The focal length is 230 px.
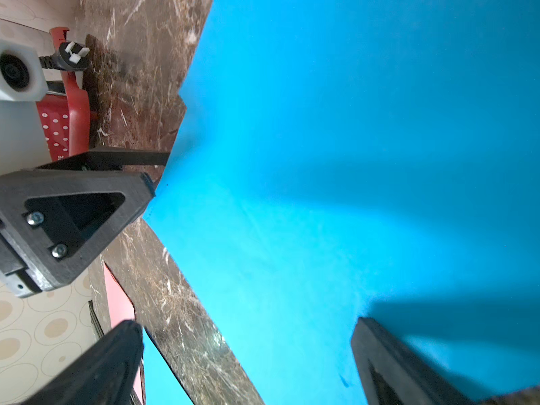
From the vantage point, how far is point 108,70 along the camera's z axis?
28.1cm

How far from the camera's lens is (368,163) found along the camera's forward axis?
0.09 meters

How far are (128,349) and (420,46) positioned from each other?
0.14m

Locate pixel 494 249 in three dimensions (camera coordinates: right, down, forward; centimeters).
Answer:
(6.5, 1.3, 7.4)

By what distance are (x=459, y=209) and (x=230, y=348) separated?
16.5 centimetres

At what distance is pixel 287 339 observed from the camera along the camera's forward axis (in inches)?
5.10

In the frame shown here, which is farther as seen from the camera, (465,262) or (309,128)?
(309,128)

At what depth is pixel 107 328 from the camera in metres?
0.53

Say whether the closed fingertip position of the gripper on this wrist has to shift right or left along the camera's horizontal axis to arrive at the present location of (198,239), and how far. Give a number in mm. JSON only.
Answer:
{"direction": "left", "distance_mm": 47}

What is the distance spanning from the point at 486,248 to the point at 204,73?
0.16 m

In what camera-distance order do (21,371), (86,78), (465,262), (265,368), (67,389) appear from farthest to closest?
1. (21,371)
2. (86,78)
3. (265,368)
4. (465,262)
5. (67,389)

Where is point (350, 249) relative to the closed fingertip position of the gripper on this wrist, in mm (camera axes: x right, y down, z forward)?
(43, -32, 6)

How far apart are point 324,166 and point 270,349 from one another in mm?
108

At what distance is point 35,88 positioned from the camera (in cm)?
11.0

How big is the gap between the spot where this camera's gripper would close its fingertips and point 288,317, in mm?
39

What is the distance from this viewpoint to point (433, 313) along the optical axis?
85 mm

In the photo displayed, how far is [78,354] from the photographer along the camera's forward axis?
694mm

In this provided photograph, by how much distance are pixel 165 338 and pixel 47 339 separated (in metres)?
0.71

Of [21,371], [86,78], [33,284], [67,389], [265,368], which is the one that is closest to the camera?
[67,389]

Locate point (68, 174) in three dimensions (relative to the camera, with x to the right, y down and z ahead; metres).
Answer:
(-0.098, -0.012, 0.099)

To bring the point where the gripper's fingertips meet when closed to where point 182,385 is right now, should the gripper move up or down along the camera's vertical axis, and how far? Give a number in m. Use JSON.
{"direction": "down", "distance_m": 0.142}

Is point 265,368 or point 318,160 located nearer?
point 318,160

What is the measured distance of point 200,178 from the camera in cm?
16.4

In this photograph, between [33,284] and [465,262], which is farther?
[33,284]

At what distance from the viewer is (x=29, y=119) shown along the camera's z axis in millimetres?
117

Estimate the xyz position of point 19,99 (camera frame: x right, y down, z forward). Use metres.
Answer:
(-0.131, -0.050, 0.104)

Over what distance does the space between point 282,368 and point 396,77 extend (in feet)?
0.48
